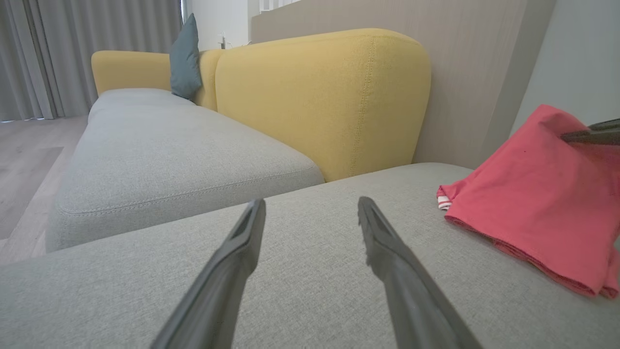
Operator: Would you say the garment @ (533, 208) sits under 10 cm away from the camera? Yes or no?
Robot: no
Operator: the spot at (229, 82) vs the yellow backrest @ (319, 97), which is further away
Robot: the spot at (229, 82)
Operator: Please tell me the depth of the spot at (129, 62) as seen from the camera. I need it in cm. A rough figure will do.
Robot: around 203 cm
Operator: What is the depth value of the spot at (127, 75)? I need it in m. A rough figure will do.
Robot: around 2.06 m
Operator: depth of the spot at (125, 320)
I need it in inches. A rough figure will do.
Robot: around 6 in
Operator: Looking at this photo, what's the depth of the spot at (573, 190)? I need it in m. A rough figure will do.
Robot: around 0.25 m
